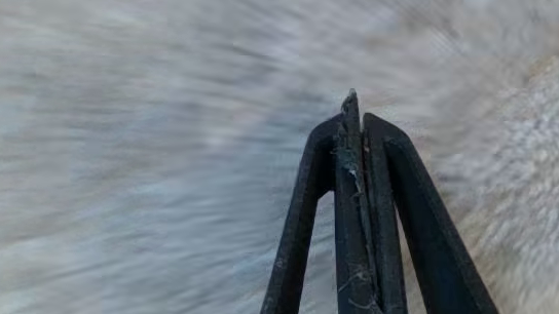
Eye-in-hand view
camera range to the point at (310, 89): 0.151 meters
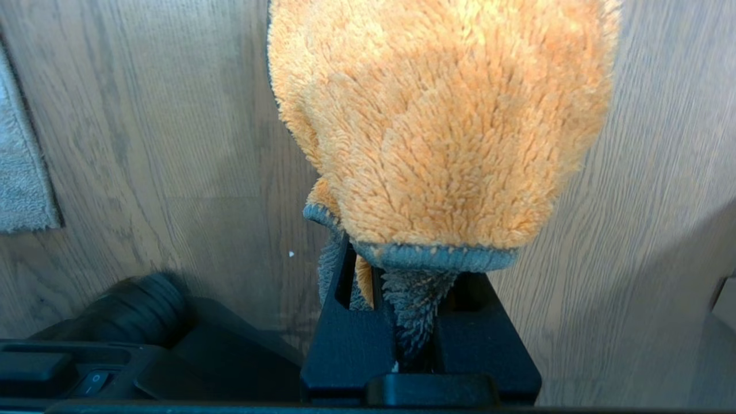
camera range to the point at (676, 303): 0.510 meters
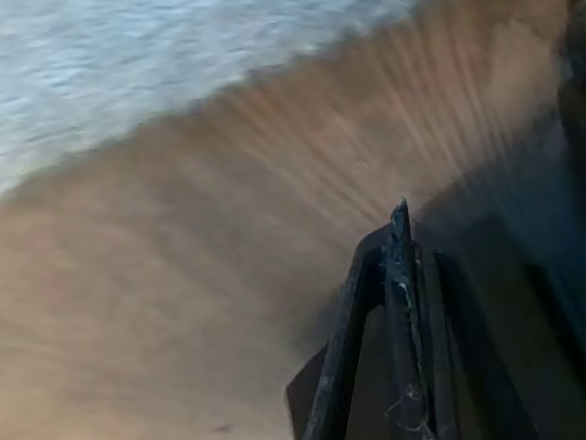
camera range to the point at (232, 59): 0.273 meters
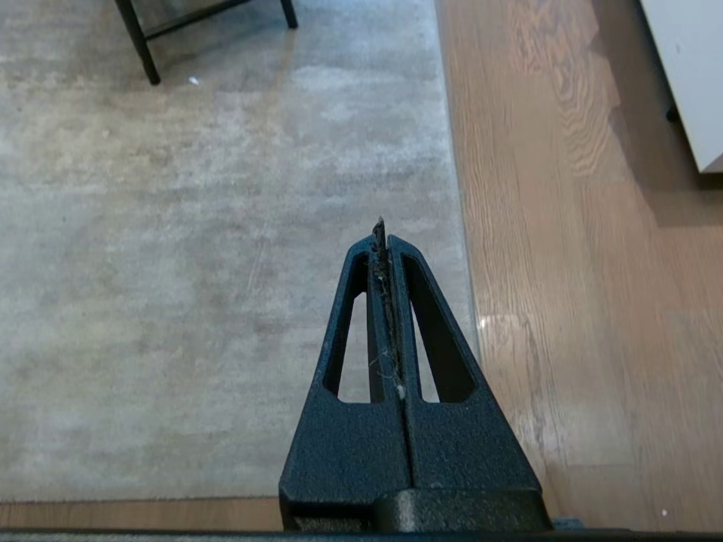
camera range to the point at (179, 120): 1.220 meters
